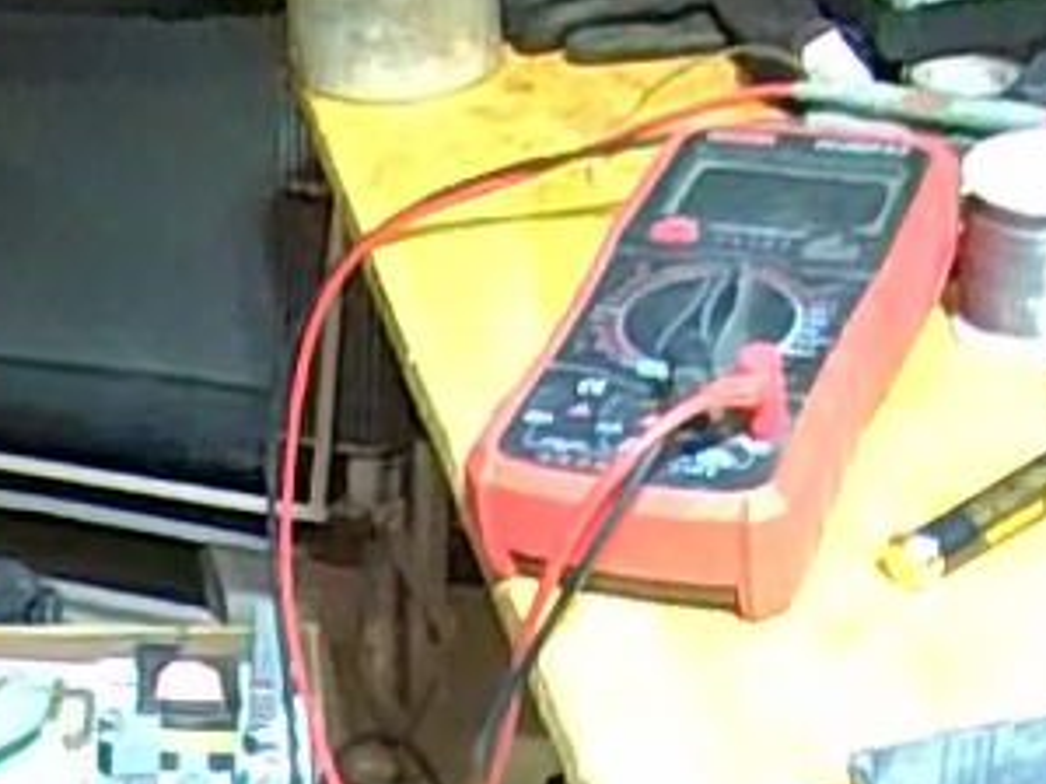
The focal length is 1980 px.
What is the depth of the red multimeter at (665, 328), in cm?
54.1
